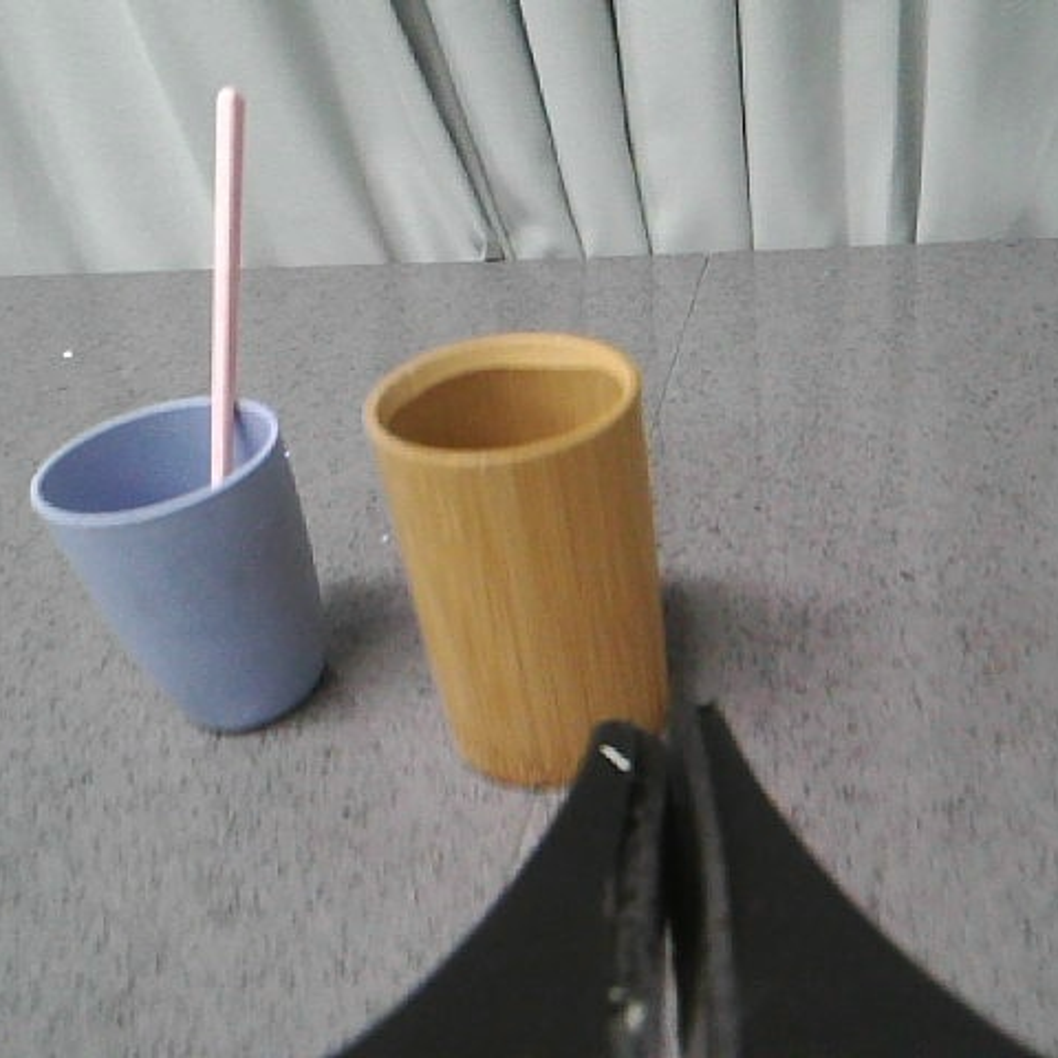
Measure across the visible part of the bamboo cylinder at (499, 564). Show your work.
Real span: about 7.4 cm
Edge pixels: (414, 588), (650, 524)
Apparent span = sqrt((650 - 414)^2 + (588 - 524)^2) = 245 px
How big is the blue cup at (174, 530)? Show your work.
Real span: about 11.8 cm
Edge pixels: (140, 411), (231, 729)
Apparent span = sqrt((231 - 140)^2 + (729 - 411)^2) = 331 px
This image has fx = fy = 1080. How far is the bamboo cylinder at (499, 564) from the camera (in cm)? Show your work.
Depth = focal length * real span / apparent span = 1080 * 7.4 / 245 = 32.6 cm
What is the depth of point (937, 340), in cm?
60.4
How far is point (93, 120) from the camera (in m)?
0.781
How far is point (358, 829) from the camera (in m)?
0.355
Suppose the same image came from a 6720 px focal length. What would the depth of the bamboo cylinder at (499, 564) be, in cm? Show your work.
Depth = focal length * real span / apparent span = 6720 * 7.4 / 245 = 203.0 cm
